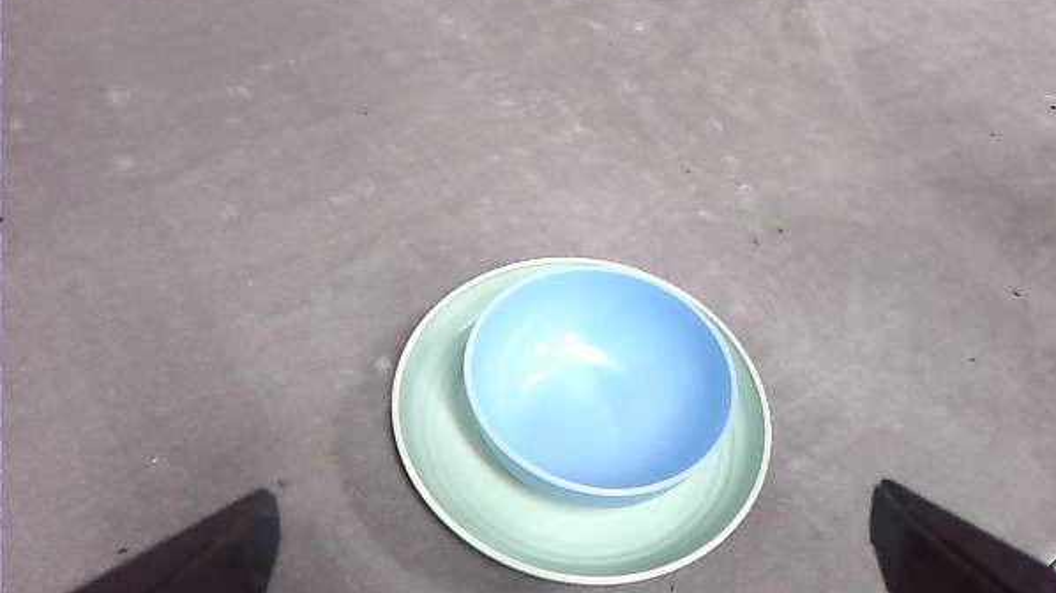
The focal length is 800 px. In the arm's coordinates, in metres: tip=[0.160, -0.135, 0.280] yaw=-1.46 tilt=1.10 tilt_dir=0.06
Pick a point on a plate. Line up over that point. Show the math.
Plate: at (543, 535)
Spot straight below the gripper: below the picture
Offset right in the picture ≈ 0.008 m
Offset up in the picture ≈ 0.127 m
Picture right, in the arm's axes = (cos(yaw), sin(yaw)) = (cos(-1.46), sin(-1.46)) = (0.111, -0.994)
Picture up, in the arm's axes = (-sin(yaw), cos(yaw)) = (0.994, 0.111)
Move = offset right × picture right + offset up × picture up = 0.008 × (0.111, -0.994) + 0.127 × (0.994, 0.111) = (0.127, 0.006) m
New position = tip + move = (0.160, -0.135) + (0.127, 0.006) = (0.287, -0.129) m
Length of the move = √(0.127² + 0.006²) = 0.127 m
Already lined up (within 0.02 m)? 0.127 ≥ 0.02, so no
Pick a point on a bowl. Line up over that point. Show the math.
Bowl: at (597, 371)
Spot straight below the gripper: below the picture
Offset right in the picture ≈ 0.035 m
Offset up in the picture ≈ 0.223 m
Picture right, in the arm's axes = (cos(yaw), sin(yaw)) = (cos(-1.46), sin(-1.46)) = (0.111, -0.994)
Picture up, in the arm's axes = (-sin(yaw), cos(yaw)) = (0.994, 0.111)
Move = offset right × picture right + offset up × picture up = 0.035 × (0.111, -0.994) + 0.223 × (0.994, 0.111) = (0.226, -0.010) m
New position = tip + move = (0.160, -0.135) + (0.226, -0.010) = (0.386, -0.145) m
Length of the move = √(0.226² + (-0.010)²) = 0.226 m
Already lined up (within 0.02 m)? 0.226 ≥ 0.02, so no
